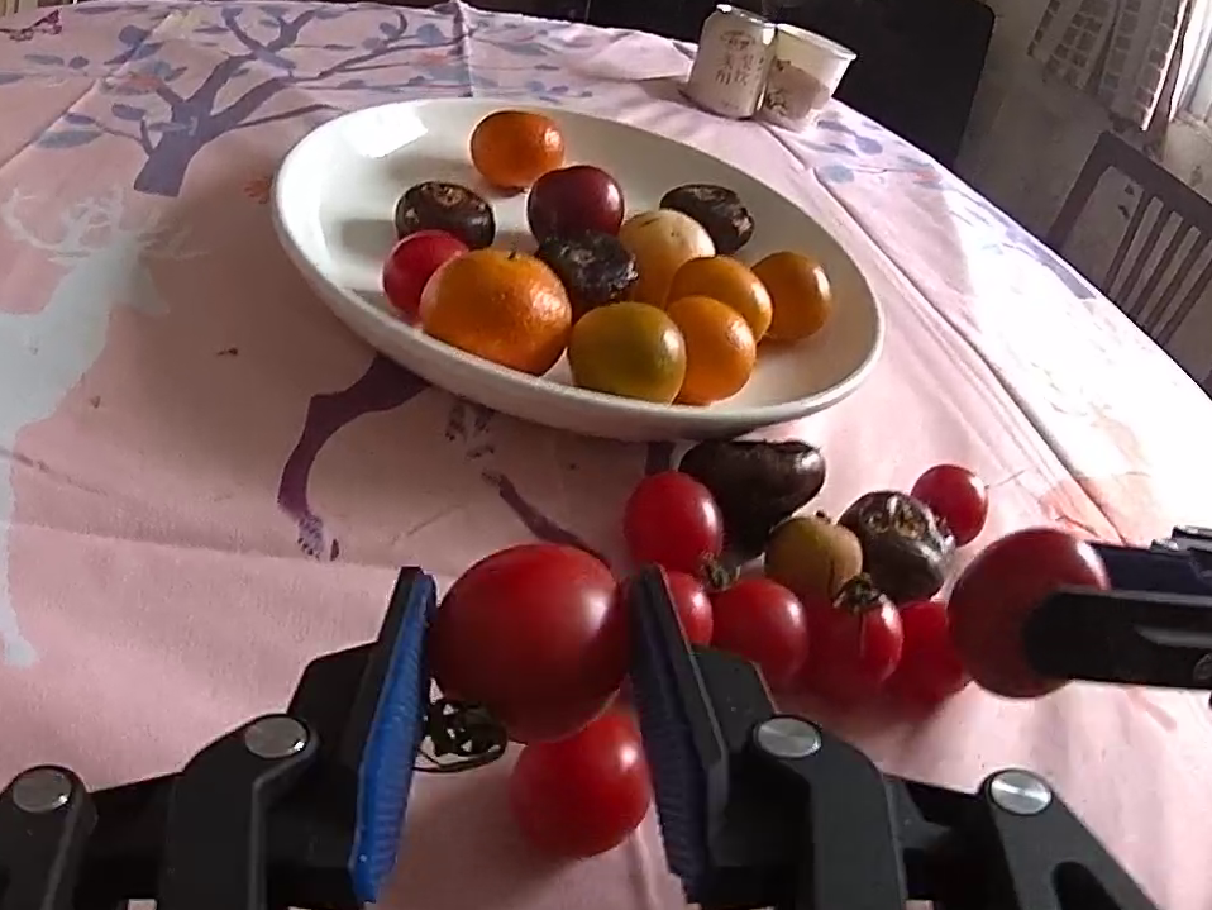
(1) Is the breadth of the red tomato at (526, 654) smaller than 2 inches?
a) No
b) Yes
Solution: b
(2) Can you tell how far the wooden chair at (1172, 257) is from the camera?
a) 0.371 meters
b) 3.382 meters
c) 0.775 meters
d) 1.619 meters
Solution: c
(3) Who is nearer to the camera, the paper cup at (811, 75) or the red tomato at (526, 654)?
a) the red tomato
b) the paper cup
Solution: a
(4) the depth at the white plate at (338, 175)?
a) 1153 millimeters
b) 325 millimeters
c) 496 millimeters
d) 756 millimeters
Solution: b
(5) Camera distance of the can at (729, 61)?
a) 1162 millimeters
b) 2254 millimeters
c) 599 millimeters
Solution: c
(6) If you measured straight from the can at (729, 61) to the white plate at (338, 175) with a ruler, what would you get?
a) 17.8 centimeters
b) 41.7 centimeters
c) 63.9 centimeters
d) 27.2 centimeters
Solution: b
